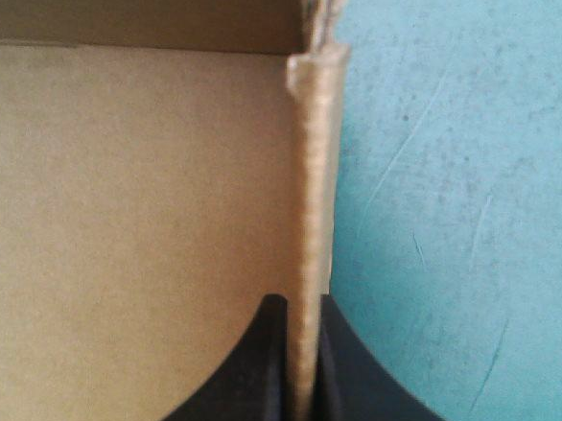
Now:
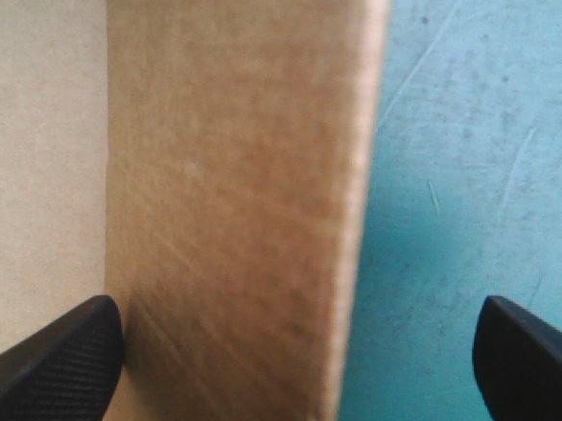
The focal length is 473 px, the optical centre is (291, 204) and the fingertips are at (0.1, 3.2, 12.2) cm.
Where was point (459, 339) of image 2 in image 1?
[446, 371]
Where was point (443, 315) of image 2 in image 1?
[431, 349]
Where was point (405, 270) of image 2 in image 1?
[398, 310]
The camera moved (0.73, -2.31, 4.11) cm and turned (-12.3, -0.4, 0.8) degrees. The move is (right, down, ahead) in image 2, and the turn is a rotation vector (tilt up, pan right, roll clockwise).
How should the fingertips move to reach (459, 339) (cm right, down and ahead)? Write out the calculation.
Same point in image 1: (446, 371)
Lens distortion: small
Corrected for the turn = (446, 371) rotated by (12.3, 0.4, -0.8) degrees = (443, 261)
Disparity in y = 261 - 339 = -78 px
Pixels from centre = 261 - 204 = 57 px
Depth = (focal length * move down - pixels from centre * move ahead) / disparity = (473 * (-2.31) - 57 * 4.11) / (-78) = (-1092.63 - 234.27) / (-78) = -1326.9 / (-78) = 17.0 cm
Right of the camera = (x - centre x) * depth / focal length = (459 - 291) * 17.0 / 473 = 6.0 cm
Down from the camera = (y - centre y) * depth / focal length = (339 - 204) * 17.0 / 473 = 4.9 cm
Offset = (right, down, depth) - fingertips = (6.0, 4.9, 17.0) - (0.1, 3.2, 12.2) = (5.9, 1.7, 4.8) cm
Between the fingers? no
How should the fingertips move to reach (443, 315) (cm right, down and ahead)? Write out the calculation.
Same point in image 1: (431, 349)
Lens distortion: small
Corrected for the turn = (431, 349) rotated by (12.3, 0.4, -0.8) degrees = (430, 242)
Disparity in y = 242 - 315 = -73 px
Pixels from centre = 242 - 204 = 38 px
Depth = (focal length * move down - pixels from centre * move ahead) / disparity = (473 * (-2.31) - 38 * 4.11) / (-73) = (-1092.63 - 156.18) / (-73) = -1248.81 / (-73) = 17.1 cm
Right of the camera = (x - centre x) * depth / focal length = (443 - 291) * 17.1 / 473 = 5.5 cm
Down from the camera = (y - centre y) * depth / focal length = (315 - 204) * 17.1 / 473 = 4.0 cm
Offset = (right, down, depth) - fingertips = (5.5, 4.0, 17.1) - (0.1, 3.2, 12.2) = (5.4, 0.8, 4.9) cm
Between the fingers? no
